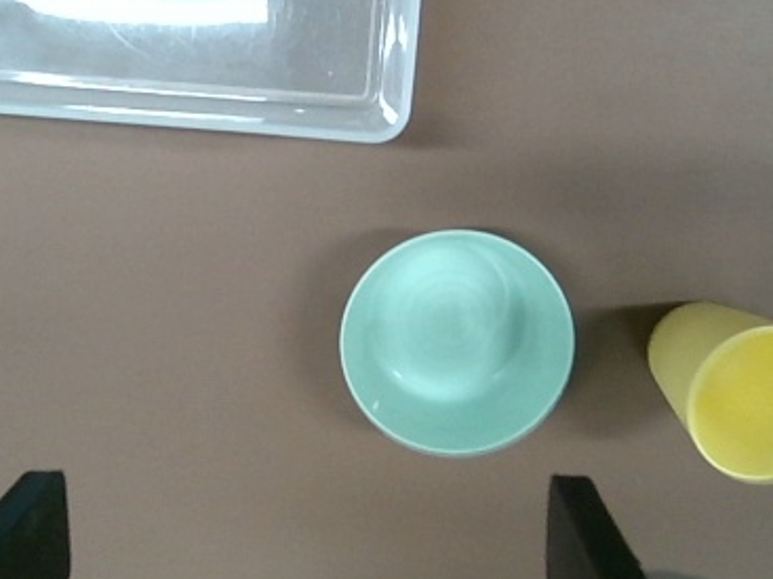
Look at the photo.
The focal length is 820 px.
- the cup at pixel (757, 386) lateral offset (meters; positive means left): -0.22
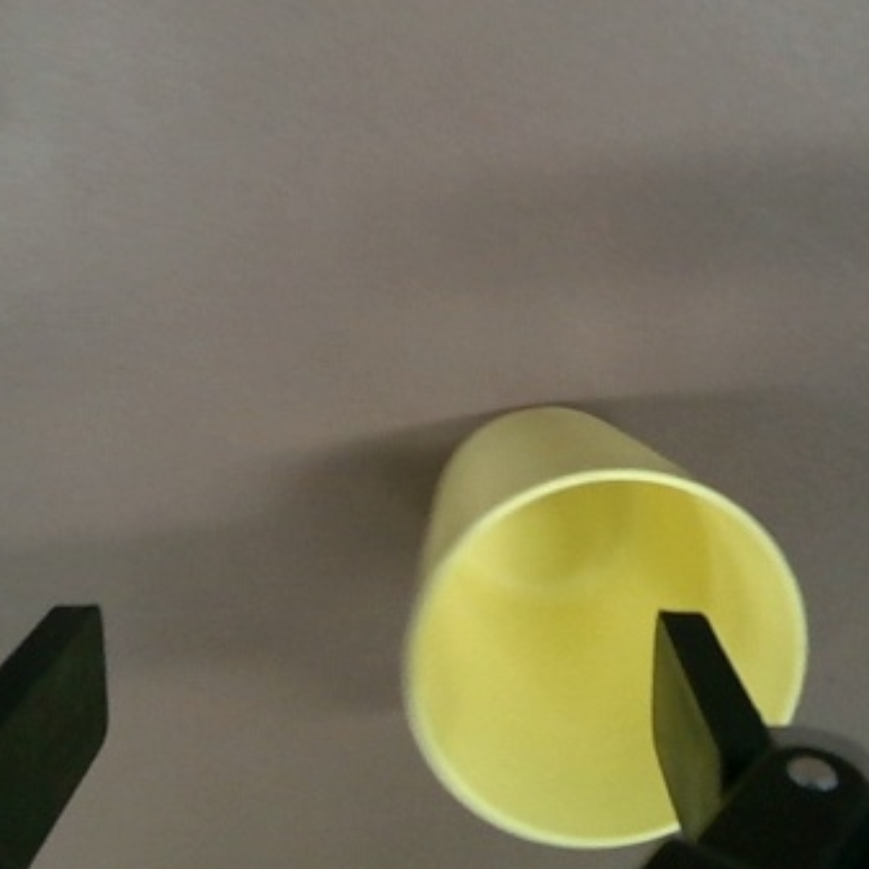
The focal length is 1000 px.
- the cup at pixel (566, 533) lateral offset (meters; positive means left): -0.04
